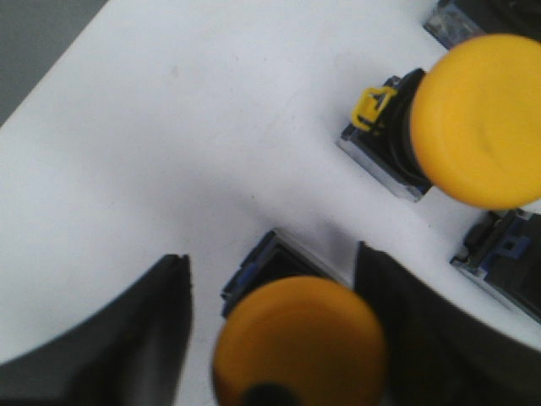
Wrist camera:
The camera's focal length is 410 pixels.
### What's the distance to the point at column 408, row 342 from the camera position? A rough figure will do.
9 centimeters

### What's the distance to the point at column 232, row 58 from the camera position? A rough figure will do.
16 centimeters

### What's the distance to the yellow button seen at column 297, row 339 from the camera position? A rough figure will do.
9 centimeters

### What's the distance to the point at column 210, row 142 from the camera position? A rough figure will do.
16 centimeters

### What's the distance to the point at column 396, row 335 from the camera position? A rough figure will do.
10 centimeters

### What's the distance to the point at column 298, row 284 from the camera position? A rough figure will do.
9 centimeters

